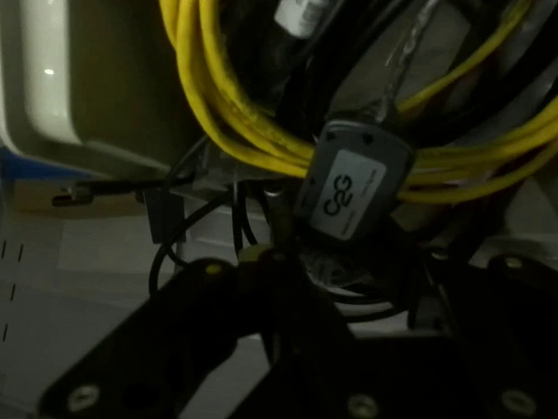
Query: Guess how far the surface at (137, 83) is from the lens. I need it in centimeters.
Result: 16 cm
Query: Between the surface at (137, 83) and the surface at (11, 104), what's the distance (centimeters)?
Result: 5 cm
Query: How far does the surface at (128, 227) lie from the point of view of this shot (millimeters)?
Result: 372 mm
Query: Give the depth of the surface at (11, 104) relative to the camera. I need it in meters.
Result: 0.13 m
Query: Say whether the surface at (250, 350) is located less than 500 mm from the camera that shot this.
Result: Yes
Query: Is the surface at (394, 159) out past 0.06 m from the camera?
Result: Yes
